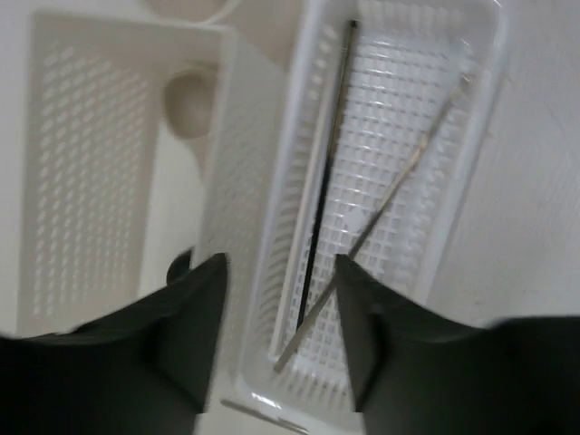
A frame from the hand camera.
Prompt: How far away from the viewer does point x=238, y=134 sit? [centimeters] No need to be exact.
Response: It's 17 centimeters away.

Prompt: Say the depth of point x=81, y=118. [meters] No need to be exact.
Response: It's 0.22 meters away.

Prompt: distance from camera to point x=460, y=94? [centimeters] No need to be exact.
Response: Maybe 21 centimeters.

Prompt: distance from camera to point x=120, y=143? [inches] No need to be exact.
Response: It's roughly 10 inches from the lens.

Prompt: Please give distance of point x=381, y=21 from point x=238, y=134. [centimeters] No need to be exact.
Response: My estimate is 12 centimeters.

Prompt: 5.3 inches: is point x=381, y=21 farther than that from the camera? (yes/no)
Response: Yes

